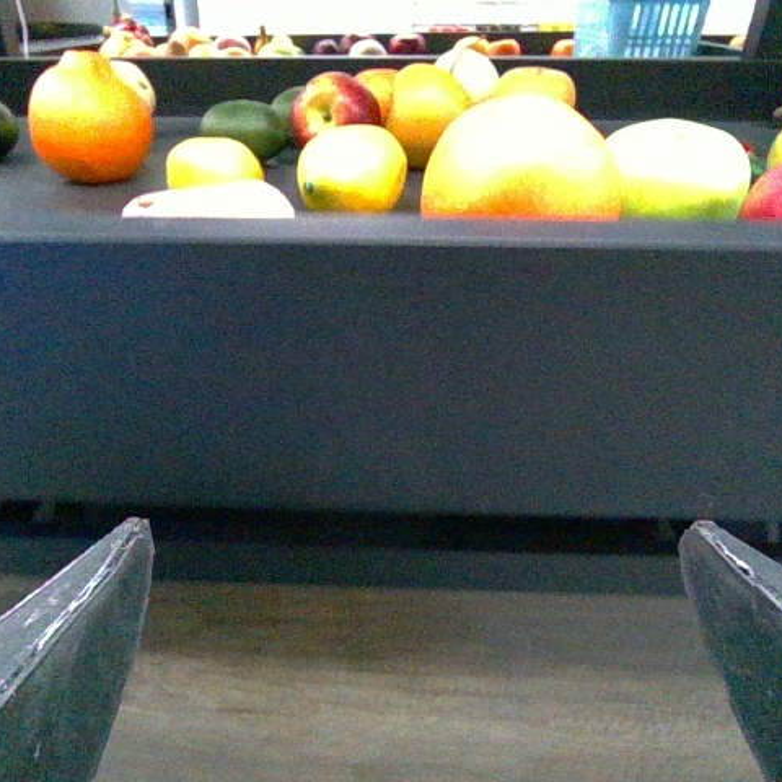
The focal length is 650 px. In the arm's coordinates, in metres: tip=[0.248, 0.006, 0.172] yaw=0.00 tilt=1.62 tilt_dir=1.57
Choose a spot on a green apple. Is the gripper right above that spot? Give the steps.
Green apple: at (681, 166)
Spot straight below the gripper: (409, 544)
Gap right in the image ≈ 0.138 m
Gap up in the image ≈ 0.230 m
Image right, in the arm's axes = (cos(yaw), sin(yaw)) = (cos(0.00), sin(0.00)) = (1.000, 0.000)
Image up, in the arm's axes = (-sin(yaw), cos(yaw)) = (0.000, 1.000)
Move = gap right × image right + gap up × image up = 0.138 × (1.000, 0.000) + 0.230 × (0.000, 1.000) = (0.138, 0.230) m
Goal = tip + move = (0.248, 0.006) + (0.138, 0.230) = (0.386, 0.236) m
Distance to move = √(0.138² + 0.230²) = 0.268 m
Lined up (within 0.02 m)? 0.268 ≥ 0.02, so no
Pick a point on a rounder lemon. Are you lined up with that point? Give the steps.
Rounder lemon: at (352, 166)
Spot straight below the gripper: (409, 544)
Gap right in the image ≈ -0.012 m
Gap up in the image ≈ 0.330 m
Image right, in the arm's axes = (cos(yaw), sin(yaw)) = (cos(0.00), sin(0.00)) = (1.000, 0.000)
Image up, in the arm's axes = (-sin(yaw), cos(yaw)) = (0.000, 1.000)
Move = gap right × image right + gap up × image up = -0.012 × (1.000, 0.000) + 0.330 × (0.000, 1.000) = (-0.012, 0.330) m
Goal = tip + move = (0.248, 0.006) + (-0.012, 0.330) = (0.236, 0.336) m
Distance to move = √((-0.012)² + 0.330²) = 0.330 m
Lined up (within 0.02 m)? 0.330 ≥ 0.02, so no
